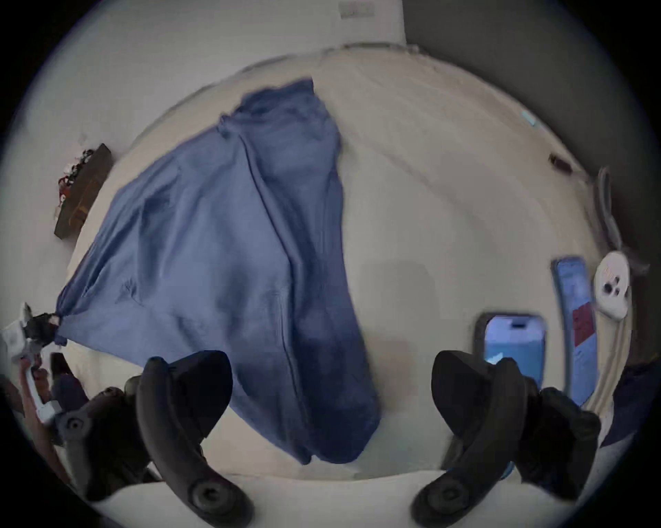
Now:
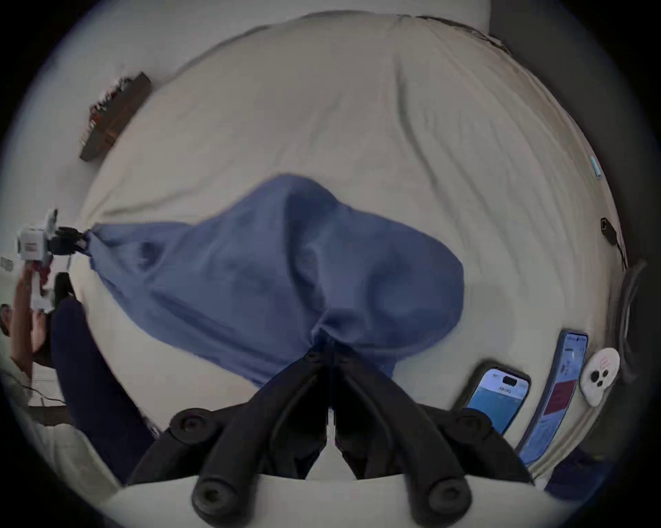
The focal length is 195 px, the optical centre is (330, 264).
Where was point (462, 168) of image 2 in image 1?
[396, 161]
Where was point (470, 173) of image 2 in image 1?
[405, 162]
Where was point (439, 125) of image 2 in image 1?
[368, 134]
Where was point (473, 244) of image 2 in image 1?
[425, 217]
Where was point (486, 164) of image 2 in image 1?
[418, 151]
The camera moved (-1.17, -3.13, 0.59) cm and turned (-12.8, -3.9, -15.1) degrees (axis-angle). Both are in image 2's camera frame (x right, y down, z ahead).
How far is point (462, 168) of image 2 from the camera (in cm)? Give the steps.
Match in image 1: (396, 161)
Lens distortion: too large to triangulate
Depth by eye ≈ 14.0 cm
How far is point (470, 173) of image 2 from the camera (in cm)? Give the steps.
Match in image 1: (405, 162)
Lens distortion: too large to triangulate
Depth by eye ≈ 13.7 cm
